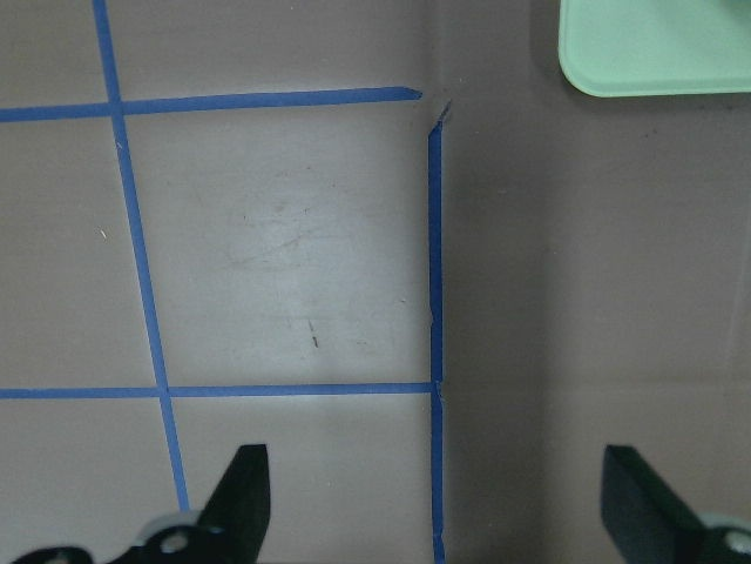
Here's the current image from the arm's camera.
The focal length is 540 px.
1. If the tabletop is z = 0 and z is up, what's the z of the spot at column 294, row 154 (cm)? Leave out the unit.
0.0
